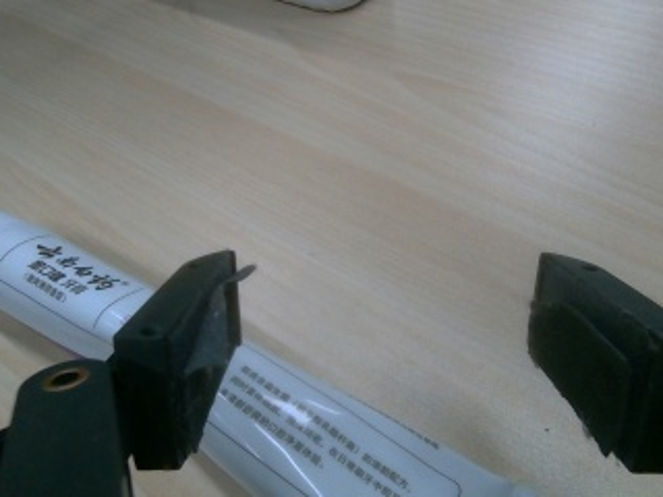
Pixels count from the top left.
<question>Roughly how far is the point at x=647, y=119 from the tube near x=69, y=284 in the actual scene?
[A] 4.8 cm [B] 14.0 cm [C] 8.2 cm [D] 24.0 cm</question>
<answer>D</answer>
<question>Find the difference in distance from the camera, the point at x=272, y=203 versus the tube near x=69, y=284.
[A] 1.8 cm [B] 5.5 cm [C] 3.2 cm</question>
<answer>B</answer>
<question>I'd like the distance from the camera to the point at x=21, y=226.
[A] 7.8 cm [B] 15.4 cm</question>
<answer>B</answer>
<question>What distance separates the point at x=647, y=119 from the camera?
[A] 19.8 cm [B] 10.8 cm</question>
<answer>A</answer>
